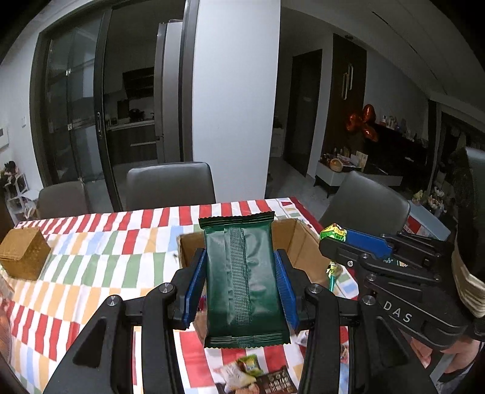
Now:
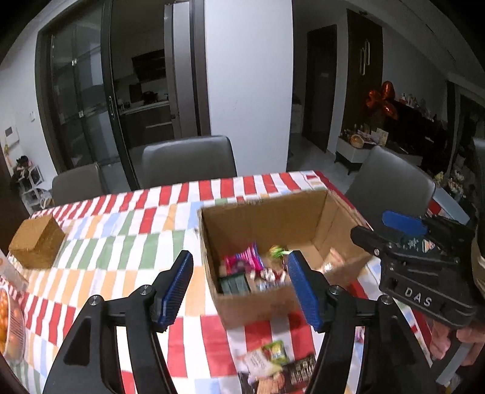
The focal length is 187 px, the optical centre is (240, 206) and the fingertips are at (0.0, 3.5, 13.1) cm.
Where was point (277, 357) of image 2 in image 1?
[251, 369]
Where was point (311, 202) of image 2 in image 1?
[282, 229]
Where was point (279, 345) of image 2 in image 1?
[253, 358]
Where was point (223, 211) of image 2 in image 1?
[201, 236]
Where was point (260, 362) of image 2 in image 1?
[235, 374]
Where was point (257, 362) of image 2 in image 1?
[232, 374]
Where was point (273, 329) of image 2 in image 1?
[247, 345]
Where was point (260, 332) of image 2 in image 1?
[235, 347]
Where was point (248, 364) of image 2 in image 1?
[224, 375]
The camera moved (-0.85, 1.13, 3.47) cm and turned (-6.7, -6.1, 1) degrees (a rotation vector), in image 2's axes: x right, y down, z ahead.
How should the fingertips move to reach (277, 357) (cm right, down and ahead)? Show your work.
Same point in image 1: (251, 369)
Lens distortion: too large to triangulate
Depth by eye: about 21.1 cm
Right of the camera: about 5.8 cm
Down from the camera: about 23.2 cm
From the fingertips = (right, down, depth) - fingertips = (5.8, 23.2, 21.1) - (0.0, 3.5, 13.1) = (5.8, 19.7, 8.0) cm
Would the fingertips close on that exact spot? no
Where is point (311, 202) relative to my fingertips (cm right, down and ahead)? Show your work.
Same point in image 1: (282, 229)
Lens distortion: small
Corrected for the turn = (282, 229) rotated by (6.7, 6.1, -1) degrees = (303, 206)
Parallax in x = 303 - 311 = -8 px, too small to triangulate
Depth by eye: about 31.6 cm
Right of the camera: about 12.7 cm
Down from the camera: about -0.8 cm
From the fingertips = (right, down, depth) - fingertips = (12.7, -0.8, 31.6) - (0.0, 3.5, 13.1) = (12.7, -4.3, 18.5) cm
Would the fingertips close on that exact spot? no
